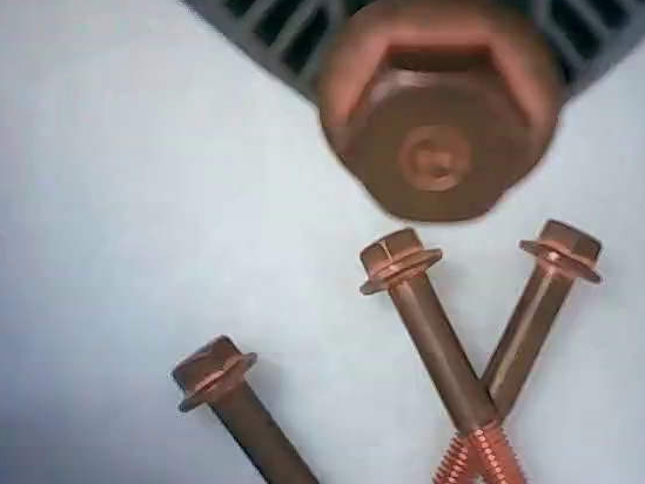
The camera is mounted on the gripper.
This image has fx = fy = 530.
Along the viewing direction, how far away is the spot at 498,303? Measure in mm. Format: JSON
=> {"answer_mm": 268}
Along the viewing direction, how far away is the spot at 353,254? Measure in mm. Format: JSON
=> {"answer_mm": 277}
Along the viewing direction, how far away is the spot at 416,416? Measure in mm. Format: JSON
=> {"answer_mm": 272}
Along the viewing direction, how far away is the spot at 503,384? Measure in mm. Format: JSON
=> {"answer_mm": 244}
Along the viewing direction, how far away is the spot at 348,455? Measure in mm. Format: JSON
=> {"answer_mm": 277}
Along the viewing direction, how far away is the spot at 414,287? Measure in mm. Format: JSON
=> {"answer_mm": 234}
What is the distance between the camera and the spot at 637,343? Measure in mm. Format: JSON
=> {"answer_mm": 263}
